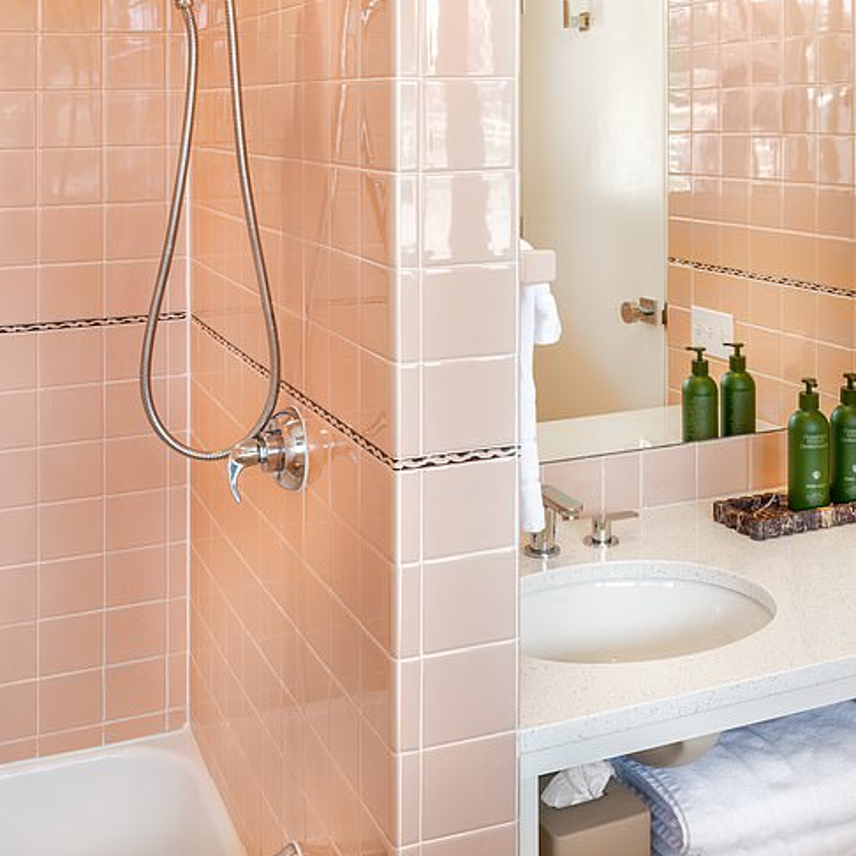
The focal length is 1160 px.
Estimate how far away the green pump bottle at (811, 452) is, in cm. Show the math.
Edge pixels: (809, 377), (808, 510)
Real size ≈ 22.5 cm
Size in the image = √((809 − 808)² + (510 − 377)²) = 133 px
Distance from the camera = focal length × real size / size in the image = 1160 × 22.5 / 133 = 196.2 cm
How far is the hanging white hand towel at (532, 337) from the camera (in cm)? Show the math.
Edge pixels: (540, 278), (538, 535)
Real size ≈ 31.8 cm
Size in the image = √((540 − 538)² + (535 − 278)²) = 257 px
Distance from the camera = focal length × real size / size in the image = 1160 × 31.8 / 257 = 143.5 cm
